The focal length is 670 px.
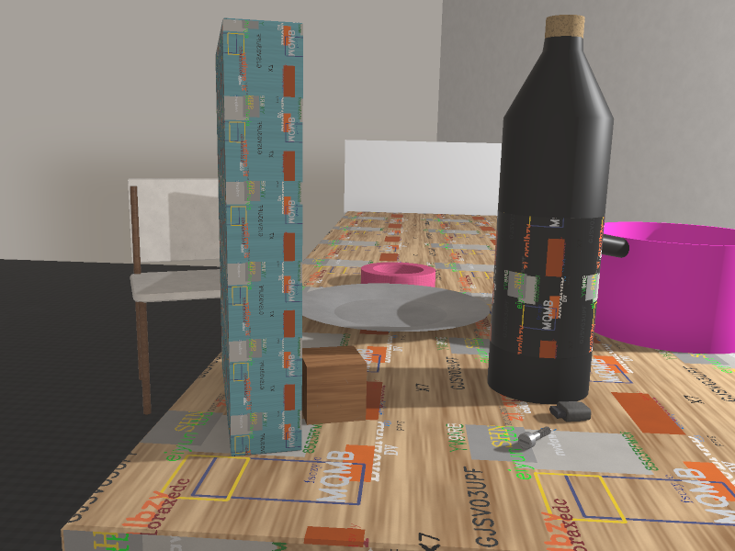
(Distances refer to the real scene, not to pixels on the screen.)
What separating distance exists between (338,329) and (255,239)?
0.347m

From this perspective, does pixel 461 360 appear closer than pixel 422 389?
No

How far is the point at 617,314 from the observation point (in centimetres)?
73.7

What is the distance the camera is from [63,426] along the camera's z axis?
93.72 inches

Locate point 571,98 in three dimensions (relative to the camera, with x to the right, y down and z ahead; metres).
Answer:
(0.156, -0.136, 0.513)

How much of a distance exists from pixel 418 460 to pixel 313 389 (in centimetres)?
9.7

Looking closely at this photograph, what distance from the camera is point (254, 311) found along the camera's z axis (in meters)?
0.435

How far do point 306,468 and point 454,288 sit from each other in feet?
1.907

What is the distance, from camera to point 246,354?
1.443ft

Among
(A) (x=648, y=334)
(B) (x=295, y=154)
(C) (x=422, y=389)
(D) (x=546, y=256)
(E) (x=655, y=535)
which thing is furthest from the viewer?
(A) (x=648, y=334)

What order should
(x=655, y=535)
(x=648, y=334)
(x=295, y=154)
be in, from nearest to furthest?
(x=655, y=535) → (x=295, y=154) → (x=648, y=334)

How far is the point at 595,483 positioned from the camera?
16.82 inches

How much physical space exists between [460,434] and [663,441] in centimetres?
14.9

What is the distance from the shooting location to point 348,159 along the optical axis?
6.503 ft

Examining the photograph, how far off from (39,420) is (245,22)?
241.5cm

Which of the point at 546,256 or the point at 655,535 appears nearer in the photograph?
the point at 655,535

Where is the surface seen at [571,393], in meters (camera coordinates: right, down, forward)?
(0.169, 0.098, 0.557)

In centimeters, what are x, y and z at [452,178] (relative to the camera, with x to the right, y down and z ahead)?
(25.1, -28.6, 197.4)

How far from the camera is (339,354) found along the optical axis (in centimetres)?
52.5

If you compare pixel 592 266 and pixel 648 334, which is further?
pixel 648 334

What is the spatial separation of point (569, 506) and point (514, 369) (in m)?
0.172

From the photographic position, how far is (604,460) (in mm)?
459

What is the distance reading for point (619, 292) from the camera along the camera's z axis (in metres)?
0.731
